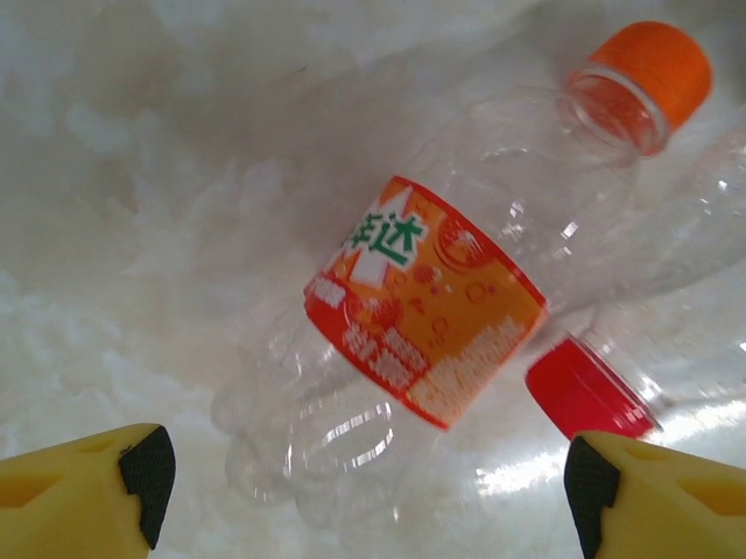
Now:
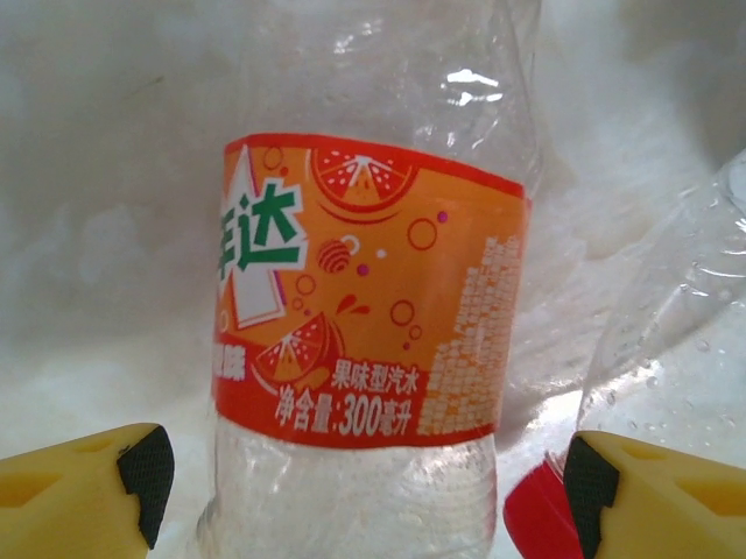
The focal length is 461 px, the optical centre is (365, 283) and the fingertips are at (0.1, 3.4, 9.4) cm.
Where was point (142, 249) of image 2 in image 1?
[282, 192]
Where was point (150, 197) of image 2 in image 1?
[292, 153]
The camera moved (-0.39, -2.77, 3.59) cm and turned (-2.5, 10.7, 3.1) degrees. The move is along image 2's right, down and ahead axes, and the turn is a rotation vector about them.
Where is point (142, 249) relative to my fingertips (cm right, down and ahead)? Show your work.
Match in image 1: (282, 192)
Lens distortion: small
With the camera's turn undone = (282, 192) rotated by (2.5, -10.7, -3.1) degrees = (182, 173)
Shift in y = 173 − 249 = -76 px
Pixels from centre = 173 − 283 = -110 px
Depth = (focal length × move down − pixels from centre × move ahead) / shift = (461 × (-2.77) − (-110) × 3.59) / (-76) = (-1276.97 − (-394.9)) / (-76) = -882.07 / (-76) = 11.6 cm
Right of the camera = (x − centre x) × depth / focal length = (142 − 365) × 11.6 / 461 = -5.6 cm
Down from the camera = (y − centre y) × depth / focal length = (249 − 283) × 11.6 / 461 = -0.9 cm
From the fingertips = (right, down, depth) − fingertips = (-5.6, -0.9, 11.6) − (0.1, 3.4, 9.4) = (-5.7, -4.3, 2.2) cm
Between the fingers? no
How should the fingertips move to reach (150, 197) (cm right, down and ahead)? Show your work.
Match in image 1: (292, 153)
Lens distortion: small
With the camera's turn undone = (292, 153) rotated by (2.5, -10.7, -3.1) degrees = (190, 131)
Shift in y = 131 − 197 = -66 px
Pixels from centre = 131 − 283 = -152 px
Depth = (focal length × move down − pixels from centre × move ahead) / shift = (461 × (-2.77) − (-152) × 3.59) / (-66) = (-1276.97 − (-545.68)) / (-66) = -731.29 / (-66) = 11.1 cm
Right of the camera = (x − centre x) × depth / focal length = (150 − 365) × 11.1 / 461 = -5.2 cm
Down from the camera = (y − centre y) × depth / focal length = (197 − 283) × 11.1 / 461 = -2.1 cm
From the fingertips = (right, down, depth) − fingertips = (-5.2, -2.1, 11.1) − (0.1, 3.4, 9.4) = (-5.3, -5.5, 1.7) cm
Between the fingers? no
